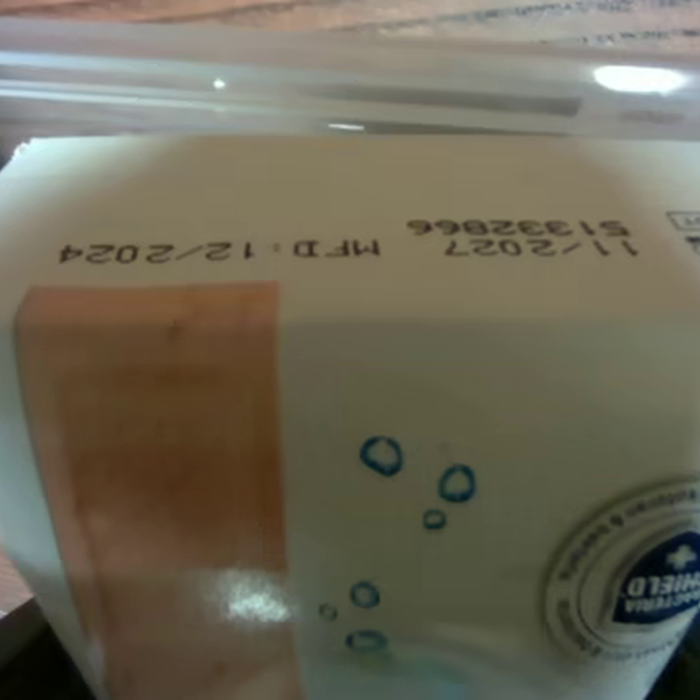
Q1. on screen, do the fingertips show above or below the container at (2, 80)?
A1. Below.

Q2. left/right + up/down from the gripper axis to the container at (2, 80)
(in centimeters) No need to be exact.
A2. Left: 11 centimeters, up: 7 centimeters.

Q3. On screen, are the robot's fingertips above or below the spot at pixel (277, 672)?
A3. Above.

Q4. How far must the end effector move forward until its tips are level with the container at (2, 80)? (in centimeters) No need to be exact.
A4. Around 13 centimeters.

